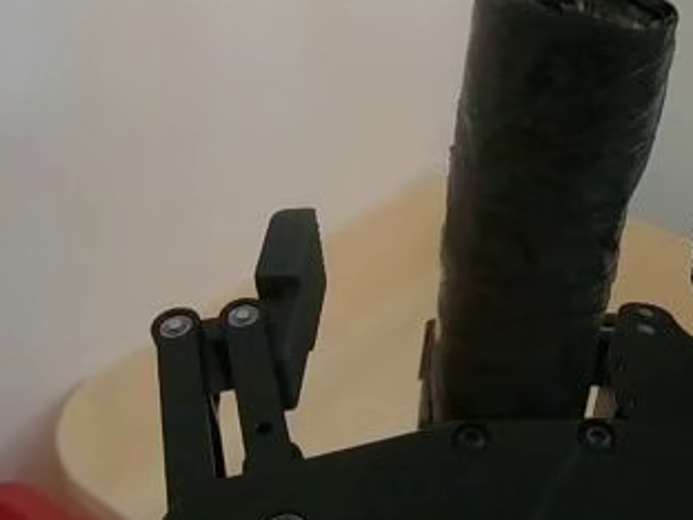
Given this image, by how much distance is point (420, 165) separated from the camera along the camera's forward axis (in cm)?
61.5

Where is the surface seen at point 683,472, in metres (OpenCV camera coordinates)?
(0.044, 0.028, 0.113)

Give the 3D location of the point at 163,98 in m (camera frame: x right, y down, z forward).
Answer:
(-0.079, -0.071, 0.392)

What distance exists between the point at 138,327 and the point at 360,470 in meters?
0.327

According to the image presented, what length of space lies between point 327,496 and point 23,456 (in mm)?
312

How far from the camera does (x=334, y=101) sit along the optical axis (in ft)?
1.646

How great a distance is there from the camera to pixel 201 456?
0.146 metres

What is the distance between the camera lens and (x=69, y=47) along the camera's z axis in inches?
13.52

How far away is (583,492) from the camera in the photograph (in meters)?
0.113

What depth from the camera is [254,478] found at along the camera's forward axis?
12.1 cm

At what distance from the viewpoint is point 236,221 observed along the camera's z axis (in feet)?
1.534

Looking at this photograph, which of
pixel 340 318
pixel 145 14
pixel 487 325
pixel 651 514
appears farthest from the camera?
pixel 340 318

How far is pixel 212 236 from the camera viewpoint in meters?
0.456

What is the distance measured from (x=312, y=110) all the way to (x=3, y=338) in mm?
201

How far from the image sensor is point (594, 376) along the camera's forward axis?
0.157 metres

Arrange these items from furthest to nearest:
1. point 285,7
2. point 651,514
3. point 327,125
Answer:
point 327,125, point 285,7, point 651,514

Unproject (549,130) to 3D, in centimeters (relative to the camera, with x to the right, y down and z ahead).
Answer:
(3.2, -2.1, 13.6)

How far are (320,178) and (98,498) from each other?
0.751 feet

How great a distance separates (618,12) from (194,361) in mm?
91

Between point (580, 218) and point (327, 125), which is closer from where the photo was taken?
point (580, 218)

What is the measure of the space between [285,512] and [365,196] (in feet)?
1.495

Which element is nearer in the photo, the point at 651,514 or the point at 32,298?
the point at 651,514

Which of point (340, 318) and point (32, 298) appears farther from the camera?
point (340, 318)
